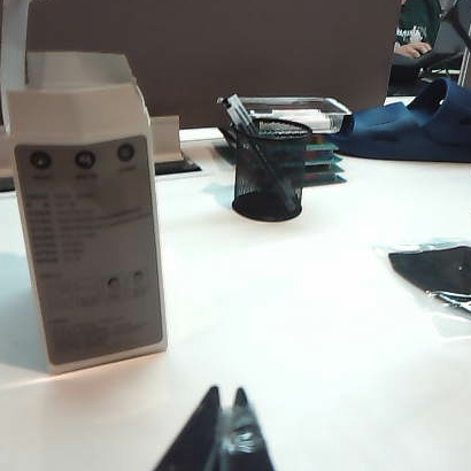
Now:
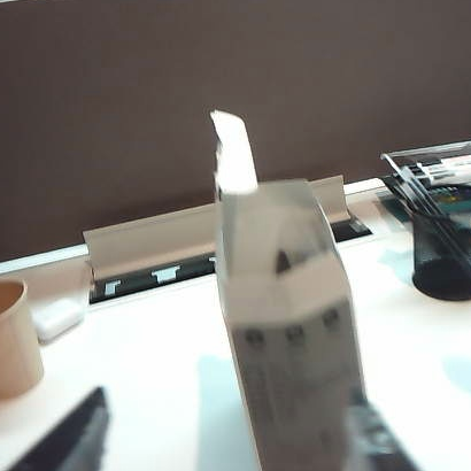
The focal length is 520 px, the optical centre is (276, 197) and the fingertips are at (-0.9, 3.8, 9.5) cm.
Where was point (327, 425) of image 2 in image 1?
[117, 269]
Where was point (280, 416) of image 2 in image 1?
[66, 255]
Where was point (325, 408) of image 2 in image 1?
[116, 250]
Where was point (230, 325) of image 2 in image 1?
[13, 144]
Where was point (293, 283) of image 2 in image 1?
[85, 100]
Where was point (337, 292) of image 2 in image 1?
[134, 127]
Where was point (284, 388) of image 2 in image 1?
[71, 223]
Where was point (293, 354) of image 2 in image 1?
[82, 183]
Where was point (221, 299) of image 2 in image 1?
[5, 112]
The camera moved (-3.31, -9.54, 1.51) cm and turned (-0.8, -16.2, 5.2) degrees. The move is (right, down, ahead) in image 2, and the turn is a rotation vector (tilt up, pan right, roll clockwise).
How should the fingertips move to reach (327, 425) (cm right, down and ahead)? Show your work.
Match in image 1: (117, 269)
Lens distortion: small
Without the rotation = (117, 269) rotated by (0.8, 16.2, -5.2) degrees = (275, 266)
Disparity in y = 266 − 425 = -159 px
Pixels from centre = 266 − 197 = 69 px
Depth = (focal length × move down − pixels from centre × move ahead) ÷ disparity = (520 × (-9.54) − 69 × 1.51) ÷ (-159) = (-4960.8 − 104.19) ÷ (-159) = -5064.99 ÷ (-159) = 31.9 cm
Right of the camera = (x − centre x) × depth ÷ focal length = (327 − 276) × 31.9 ÷ 520 = 3.1 cm
Down from the camera = (y − centre y) × depth ÷ focal length = (425 − 197) × 31.9 ÷ 520 = 14.0 cm
Offset = (right, down, depth) − fingertips = (3.1, 14.0, 31.9) − (-0.9, 3.8, 9.5) = (4.0, 10.2, 22.4) cm
Between the fingers? no
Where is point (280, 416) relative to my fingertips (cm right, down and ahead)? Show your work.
Match in image 1: (66, 255)
Lens distortion: small
Without the rotation = (66, 255) rotated by (0.8, 16.2, -5.2) degrees = (229, 255)
Disparity in y = 255 − 416 = -161 px
Pixels from centre = 255 − 197 = 58 px
Depth = (focal length × move down − pixels from centre × move ahead) ÷ disparity = (520 × (-9.54) − 58 × 1.51) ÷ (-161) = (-4960.8 − 87.58) ÷ (-161) = -5048.38 ÷ (-161) = 31.4 cm
Right of the camera = (x − centre x) × depth ÷ focal length = (280 − 276) × 31.4 ÷ 520 = 0.2 cm
Down from the camera = (y − centre y) × depth ÷ focal length = (416 − 197) × 31.4 ÷ 520 = 13.2 cm
Offset = (right, down, depth) − fingertips = (0.2, 13.2, 31.4) − (-0.9, 3.8, 9.5) = (1.1, 9.4, 21.9) cm
Between the fingers? no
